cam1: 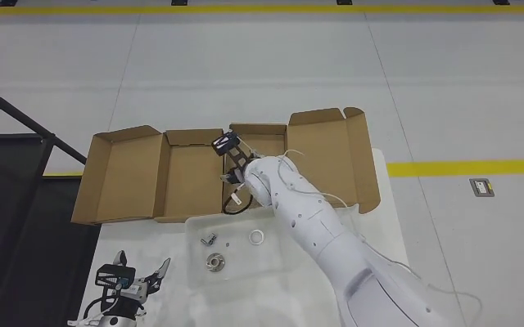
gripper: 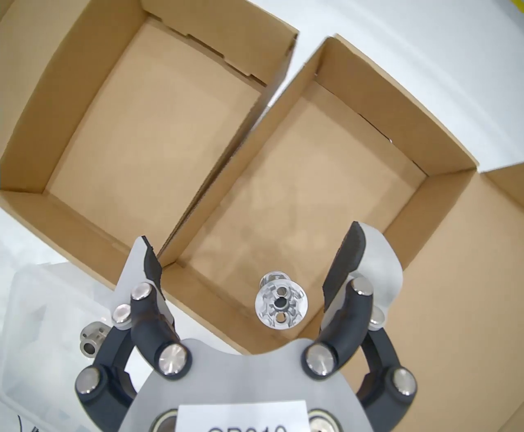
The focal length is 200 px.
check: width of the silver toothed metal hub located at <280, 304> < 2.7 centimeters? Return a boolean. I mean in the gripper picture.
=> false
